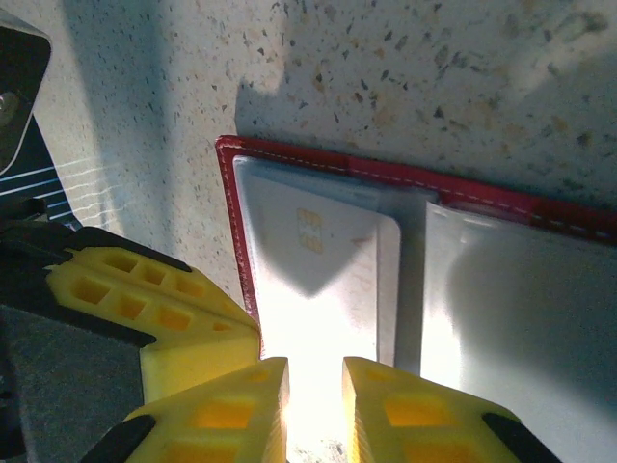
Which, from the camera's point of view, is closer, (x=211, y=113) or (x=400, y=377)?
(x=400, y=377)

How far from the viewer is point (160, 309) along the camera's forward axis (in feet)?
0.358

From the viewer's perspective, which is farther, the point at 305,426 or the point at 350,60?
the point at 305,426

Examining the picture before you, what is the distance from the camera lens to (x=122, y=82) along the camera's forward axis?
18.9 cm

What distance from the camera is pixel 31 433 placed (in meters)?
0.097

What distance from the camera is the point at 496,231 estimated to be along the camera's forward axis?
66mm

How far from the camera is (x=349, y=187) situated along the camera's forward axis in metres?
0.088

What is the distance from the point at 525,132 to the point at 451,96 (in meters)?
0.015

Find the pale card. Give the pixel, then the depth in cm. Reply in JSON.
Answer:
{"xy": [328, 280], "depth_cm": 10.7}

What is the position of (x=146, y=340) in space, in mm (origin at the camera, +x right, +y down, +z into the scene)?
(-42, 27, 95)

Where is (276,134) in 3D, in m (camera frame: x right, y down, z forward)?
(-0.010, -0.030, 0.112)

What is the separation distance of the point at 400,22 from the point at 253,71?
0.052 meters

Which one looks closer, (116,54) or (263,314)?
(263,314)

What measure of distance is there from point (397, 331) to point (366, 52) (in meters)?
0.065

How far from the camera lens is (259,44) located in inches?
4.04

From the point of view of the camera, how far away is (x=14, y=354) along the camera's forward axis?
0.292 ft

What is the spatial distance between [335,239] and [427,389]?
0.041m

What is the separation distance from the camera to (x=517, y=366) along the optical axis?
0.073 meters
